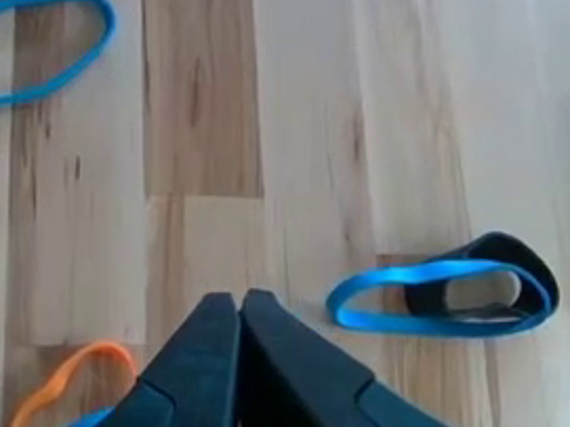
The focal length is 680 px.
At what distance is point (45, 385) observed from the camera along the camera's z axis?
19.4 cm

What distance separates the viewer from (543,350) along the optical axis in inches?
11.16

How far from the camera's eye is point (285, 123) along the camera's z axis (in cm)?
25.4

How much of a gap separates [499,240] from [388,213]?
0.039 m

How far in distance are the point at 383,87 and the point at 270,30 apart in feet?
0.168

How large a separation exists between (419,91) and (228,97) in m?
0.084

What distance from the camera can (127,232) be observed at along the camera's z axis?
0.218 meters

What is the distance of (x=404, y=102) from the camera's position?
0.919 feet

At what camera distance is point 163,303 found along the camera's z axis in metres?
0.219

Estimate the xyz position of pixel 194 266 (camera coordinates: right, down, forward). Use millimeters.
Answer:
(-31, 17, 226)

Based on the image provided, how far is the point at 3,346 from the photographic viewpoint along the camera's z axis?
0.635 feet

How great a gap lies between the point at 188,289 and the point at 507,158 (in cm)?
15.0

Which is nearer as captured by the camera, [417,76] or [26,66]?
[26,66]

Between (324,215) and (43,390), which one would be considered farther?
(324,215)

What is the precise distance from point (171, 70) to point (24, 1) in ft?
0.181

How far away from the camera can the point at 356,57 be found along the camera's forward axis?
0.274 metres

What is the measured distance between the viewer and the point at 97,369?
0.204 m

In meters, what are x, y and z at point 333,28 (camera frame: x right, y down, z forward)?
(0.018, -0.073, 0.273)

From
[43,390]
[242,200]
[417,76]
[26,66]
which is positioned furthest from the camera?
[417,76]

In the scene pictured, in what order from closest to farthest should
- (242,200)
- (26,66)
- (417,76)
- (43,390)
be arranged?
(43,390) < (26,66) < (242,200) < (417,76)

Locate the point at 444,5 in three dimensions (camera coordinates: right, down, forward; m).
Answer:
(0.066, -0.088, 0.301)

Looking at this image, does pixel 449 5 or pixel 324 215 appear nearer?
pixel 324 215

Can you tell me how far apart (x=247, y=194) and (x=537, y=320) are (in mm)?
111
